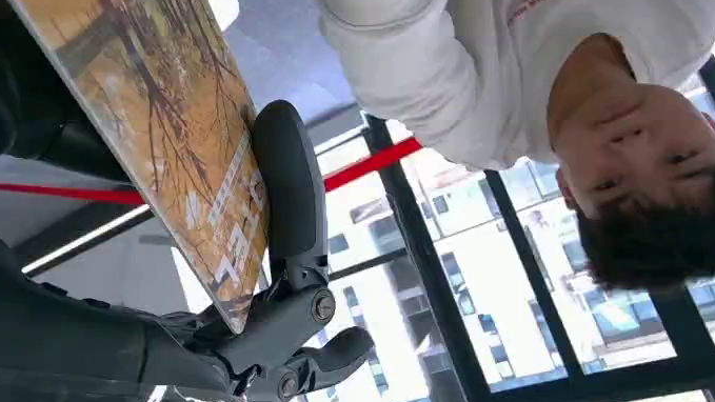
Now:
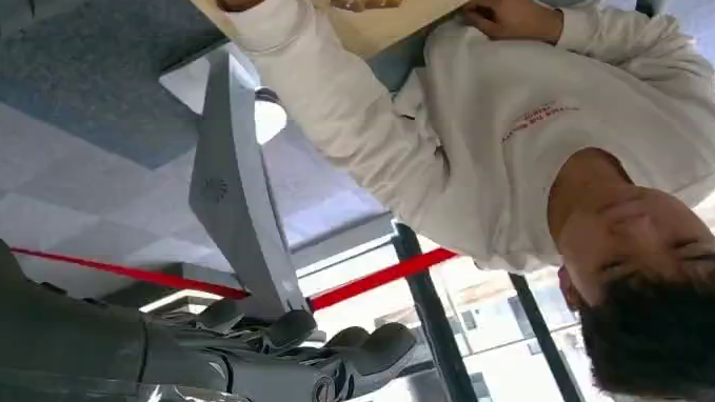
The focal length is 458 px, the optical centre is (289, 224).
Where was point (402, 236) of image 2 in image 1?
[372, 127]
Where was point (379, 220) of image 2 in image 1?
[349, 112]
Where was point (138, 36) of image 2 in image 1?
out of view
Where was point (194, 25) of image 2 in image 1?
out of view
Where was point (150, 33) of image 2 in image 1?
out of view
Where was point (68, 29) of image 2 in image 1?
out of view
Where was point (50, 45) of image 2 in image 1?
out of view
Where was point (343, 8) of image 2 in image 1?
out of view
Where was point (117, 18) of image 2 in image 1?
out of view
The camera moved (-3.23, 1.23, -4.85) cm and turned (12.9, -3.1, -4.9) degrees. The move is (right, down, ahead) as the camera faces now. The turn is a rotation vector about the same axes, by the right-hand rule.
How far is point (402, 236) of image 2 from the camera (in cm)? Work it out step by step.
Match in image 1: (372, 127)
Lens distortion: small
Without the rotation = (372, 127) rotated by (-12.9, 3.1, 4.9) degrees = (400, 239)
Shift in y = 239 − 236 = 3 px, too small to triangulate
Estimated depth ≈ 359.1 cm
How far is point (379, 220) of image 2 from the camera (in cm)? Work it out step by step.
Match in image 1: (349, 112)
Lens distortion: small
Without the rotation = (349, 112) rotated by (-12.9, 3.1, 4.9) degrees = (377, 223)
Shift in y = 223 − 220 = 3 px, too small to triangulate
Estimated depth ≈ 357.0 cm
